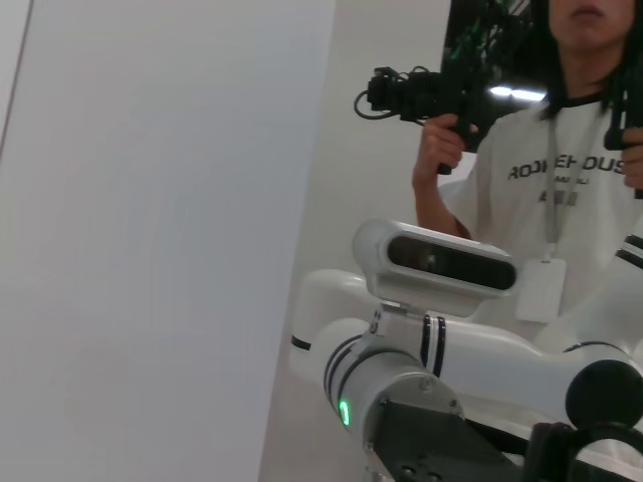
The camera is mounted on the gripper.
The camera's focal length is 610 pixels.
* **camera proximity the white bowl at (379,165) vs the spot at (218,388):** white bowl not found
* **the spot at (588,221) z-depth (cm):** 101.4
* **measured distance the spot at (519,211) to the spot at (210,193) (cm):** 59.9
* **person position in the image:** (548,151)
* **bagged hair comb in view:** NO
